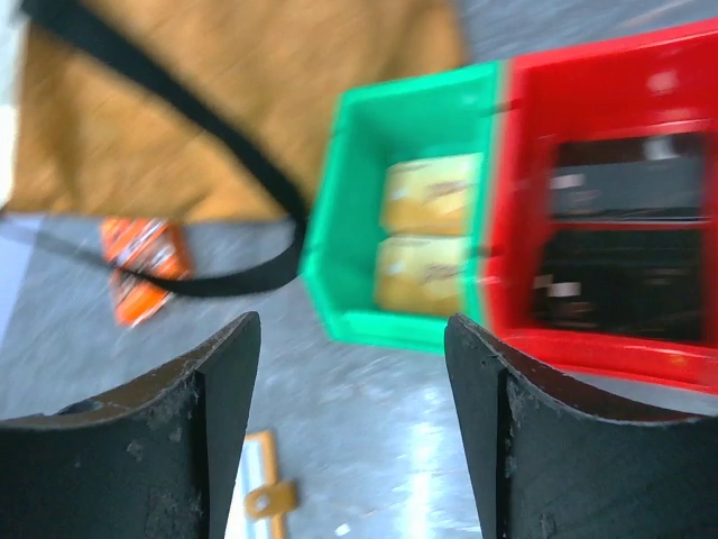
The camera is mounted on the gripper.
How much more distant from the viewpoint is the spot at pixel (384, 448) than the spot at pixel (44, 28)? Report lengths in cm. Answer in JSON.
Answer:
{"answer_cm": 9.0}
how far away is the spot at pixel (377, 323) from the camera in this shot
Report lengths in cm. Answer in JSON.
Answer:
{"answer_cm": 30.1}
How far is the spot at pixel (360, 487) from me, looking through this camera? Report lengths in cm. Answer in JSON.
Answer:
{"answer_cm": 32.3}
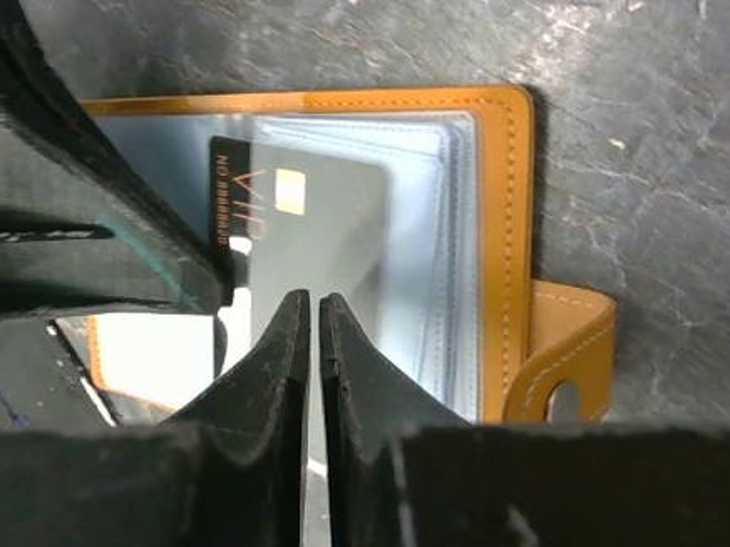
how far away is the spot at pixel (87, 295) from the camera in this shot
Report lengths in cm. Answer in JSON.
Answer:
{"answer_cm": 17.6}
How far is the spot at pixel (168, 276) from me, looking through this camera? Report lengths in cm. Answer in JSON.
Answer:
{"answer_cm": 17.5}
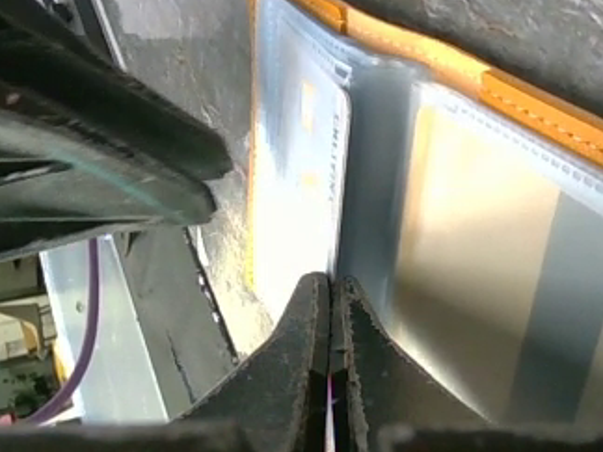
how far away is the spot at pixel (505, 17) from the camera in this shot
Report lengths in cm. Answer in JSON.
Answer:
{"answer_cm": 11.9}
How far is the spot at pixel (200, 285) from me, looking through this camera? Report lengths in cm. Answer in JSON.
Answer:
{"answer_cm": 31.0}
